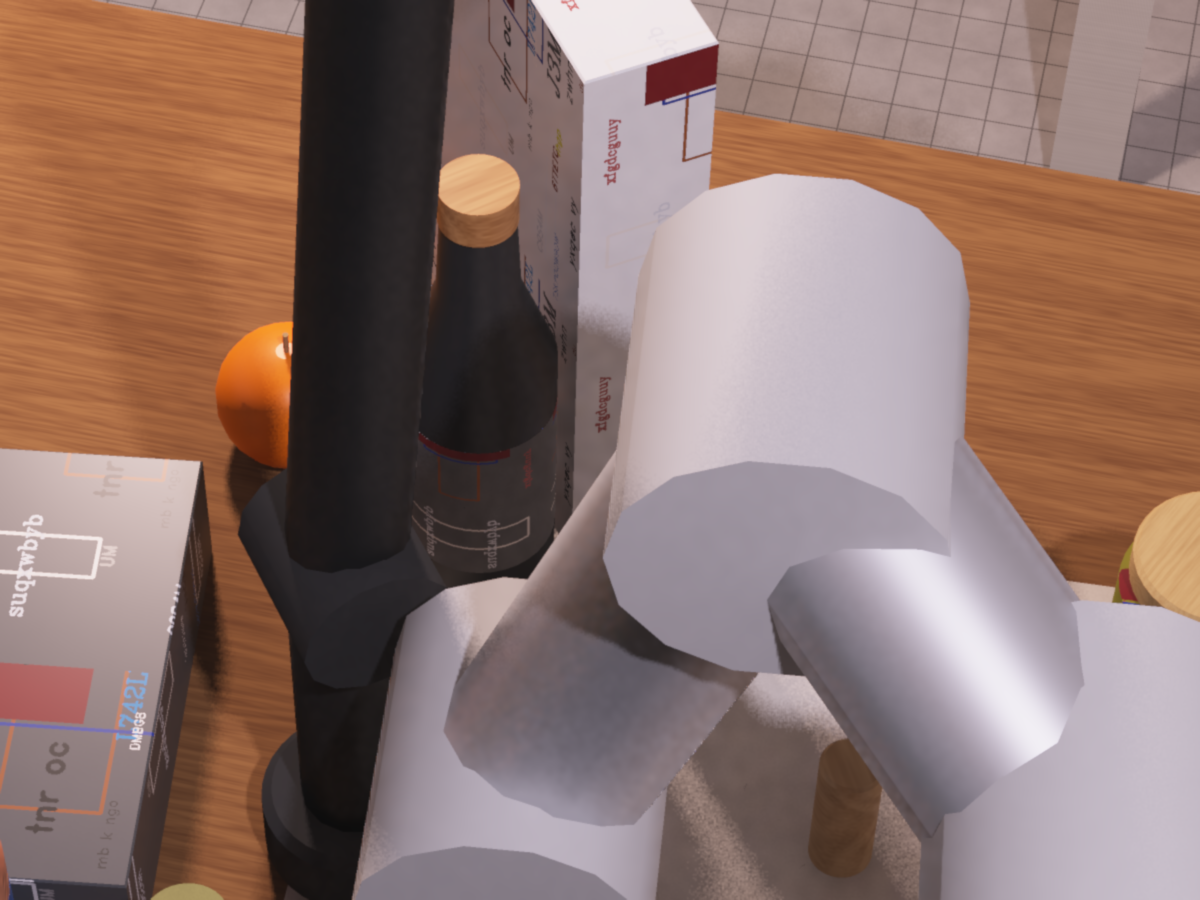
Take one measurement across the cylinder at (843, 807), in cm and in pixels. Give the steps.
Real size: about 2.4 cm
Edge pixels: (814, 804), (878, 812)
Apparent size = sqrt((878 - 814)^2 + (812 - 804)^2) = 64 px
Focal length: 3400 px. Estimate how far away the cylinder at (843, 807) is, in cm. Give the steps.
Distance = focal length * real size / apparent size = 3400 * 2.4 / 64 = 127.5 cm
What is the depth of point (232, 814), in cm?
131.9
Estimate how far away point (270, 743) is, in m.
1.34
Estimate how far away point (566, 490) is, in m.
1.37
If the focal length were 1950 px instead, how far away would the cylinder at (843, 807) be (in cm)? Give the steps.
Distance = focal length * real size / apparent size = 1950 * 2.4 / 64 = 73.1 cm
